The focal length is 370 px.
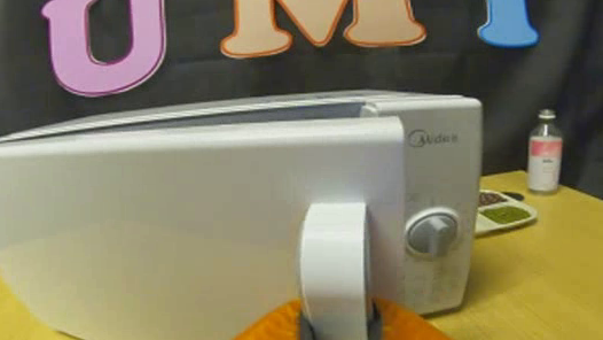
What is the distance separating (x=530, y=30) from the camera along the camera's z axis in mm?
577

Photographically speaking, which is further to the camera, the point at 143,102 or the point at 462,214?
the point at 143,102

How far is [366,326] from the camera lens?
0.363 ft

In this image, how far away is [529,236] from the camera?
39.2cm

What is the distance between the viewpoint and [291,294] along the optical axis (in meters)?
0.146

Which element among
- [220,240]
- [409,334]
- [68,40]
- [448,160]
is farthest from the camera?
[68,40]

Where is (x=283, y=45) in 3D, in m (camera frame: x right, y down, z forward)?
(-0.034, -0.236, 0.581)

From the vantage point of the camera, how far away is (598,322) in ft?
0.688

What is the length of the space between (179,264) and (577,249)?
426mm

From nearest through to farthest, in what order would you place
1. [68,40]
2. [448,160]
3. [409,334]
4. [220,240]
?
[409,334] < [220,240] < [448,160] < [68,40]

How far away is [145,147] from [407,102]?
0.149 meters

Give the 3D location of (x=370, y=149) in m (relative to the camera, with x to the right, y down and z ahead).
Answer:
(0.023, -0.008, 0.122)

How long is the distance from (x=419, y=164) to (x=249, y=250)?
0.419 ft

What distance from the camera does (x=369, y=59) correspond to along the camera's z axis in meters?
0.595

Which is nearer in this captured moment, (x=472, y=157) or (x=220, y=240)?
(x=220, y=240)

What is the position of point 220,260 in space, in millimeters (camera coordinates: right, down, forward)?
(-34, 43, 146)

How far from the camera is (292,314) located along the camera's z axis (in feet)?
0.402

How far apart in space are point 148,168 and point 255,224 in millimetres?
49

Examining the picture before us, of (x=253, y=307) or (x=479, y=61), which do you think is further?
(x=479, y=61)

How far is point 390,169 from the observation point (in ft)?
0.403

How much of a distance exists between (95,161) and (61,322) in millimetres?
169

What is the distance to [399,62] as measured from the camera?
600 mm

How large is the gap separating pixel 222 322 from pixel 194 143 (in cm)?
10.0
